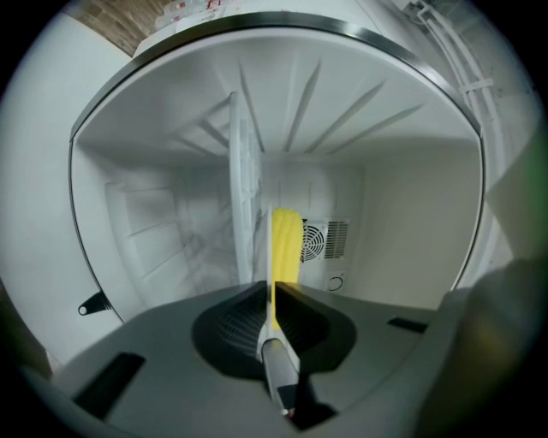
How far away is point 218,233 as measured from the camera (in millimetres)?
256

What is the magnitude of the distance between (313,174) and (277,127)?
0.449ft

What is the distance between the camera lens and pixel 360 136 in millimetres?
111

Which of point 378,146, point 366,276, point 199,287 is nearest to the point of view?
point 378,146

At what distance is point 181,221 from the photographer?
0.22 m

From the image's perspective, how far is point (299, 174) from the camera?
23.0cm

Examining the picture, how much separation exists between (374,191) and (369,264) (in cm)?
14.6

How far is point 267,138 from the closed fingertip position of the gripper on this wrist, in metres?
0.15

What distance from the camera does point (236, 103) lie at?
62 millimetres

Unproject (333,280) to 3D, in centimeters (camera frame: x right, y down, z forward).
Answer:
(14.6, 15.0, 28.2)

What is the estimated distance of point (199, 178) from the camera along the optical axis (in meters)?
0.23

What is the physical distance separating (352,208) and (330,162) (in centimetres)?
10.3

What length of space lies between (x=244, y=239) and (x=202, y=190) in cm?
20.5

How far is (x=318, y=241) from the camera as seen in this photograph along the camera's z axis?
252mm

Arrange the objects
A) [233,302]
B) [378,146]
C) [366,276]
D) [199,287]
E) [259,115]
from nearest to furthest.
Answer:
[233,302] → [259,115] → [378,146] → [366,276] → [199,287]

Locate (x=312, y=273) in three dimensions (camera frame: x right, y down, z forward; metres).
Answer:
(0.088, 0.126, 0.279)

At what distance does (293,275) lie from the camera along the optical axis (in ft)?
0.47

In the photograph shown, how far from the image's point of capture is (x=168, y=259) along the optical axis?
17.7cm

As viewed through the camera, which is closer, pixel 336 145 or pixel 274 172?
pixel 336 145

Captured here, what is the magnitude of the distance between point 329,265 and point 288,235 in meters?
0.20

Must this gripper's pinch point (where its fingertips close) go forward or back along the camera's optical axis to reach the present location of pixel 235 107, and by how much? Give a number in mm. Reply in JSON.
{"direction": "back", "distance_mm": 47}

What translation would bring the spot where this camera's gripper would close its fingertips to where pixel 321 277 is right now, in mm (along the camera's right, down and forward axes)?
(105, 86, 171)

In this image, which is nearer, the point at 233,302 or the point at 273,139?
the point at 233,302

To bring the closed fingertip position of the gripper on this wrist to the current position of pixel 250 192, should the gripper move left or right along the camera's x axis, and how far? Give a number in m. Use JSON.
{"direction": "left", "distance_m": 0.031}

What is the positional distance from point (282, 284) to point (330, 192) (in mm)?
201

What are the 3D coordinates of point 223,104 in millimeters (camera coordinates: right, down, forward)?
(-34, -78, 67)

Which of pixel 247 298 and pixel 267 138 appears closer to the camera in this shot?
pixel 247 298
